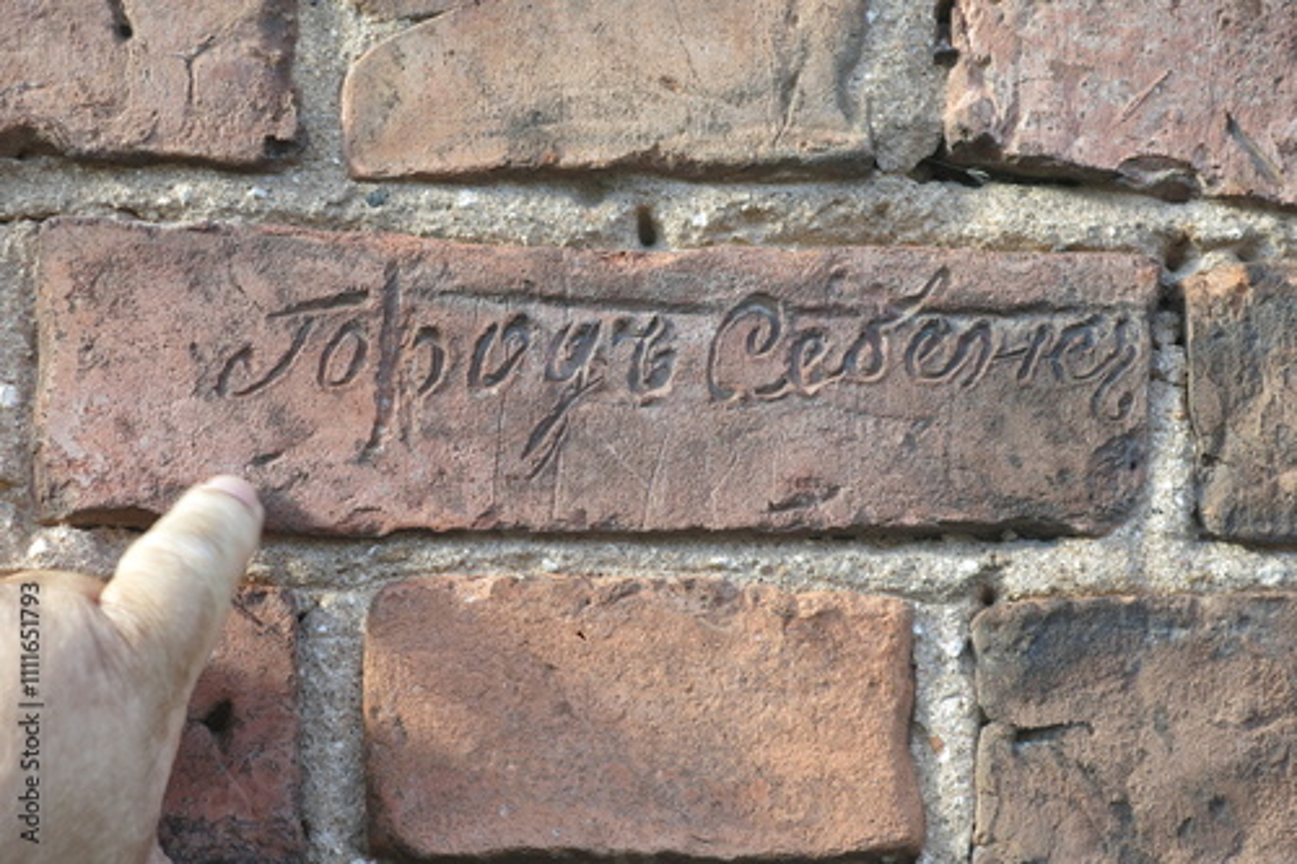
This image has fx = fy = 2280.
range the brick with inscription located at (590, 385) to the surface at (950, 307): 8.8 cm.
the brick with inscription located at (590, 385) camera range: 53.0 cm.
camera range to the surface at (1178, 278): 55.1 cm.
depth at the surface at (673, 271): 53.5 cm.
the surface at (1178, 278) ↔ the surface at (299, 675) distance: 23.0 cm.
